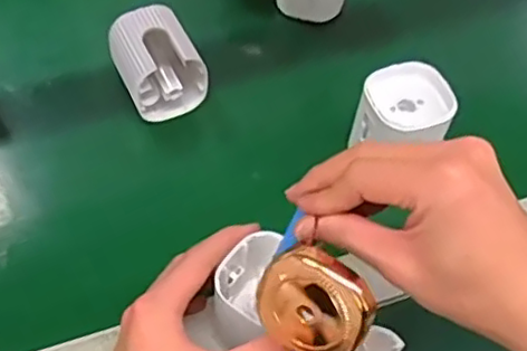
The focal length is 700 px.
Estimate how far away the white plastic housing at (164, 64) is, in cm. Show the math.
Opposite edges: (132, 10), (185, 115)
Real size ≈ 8.8 cm
Apparent size = √((185 - 132)² + (115 - 10)²) = 118 px
Depth = focal length × real size / apparent size = 700 × 8.8 / 118 = 52.2 cm
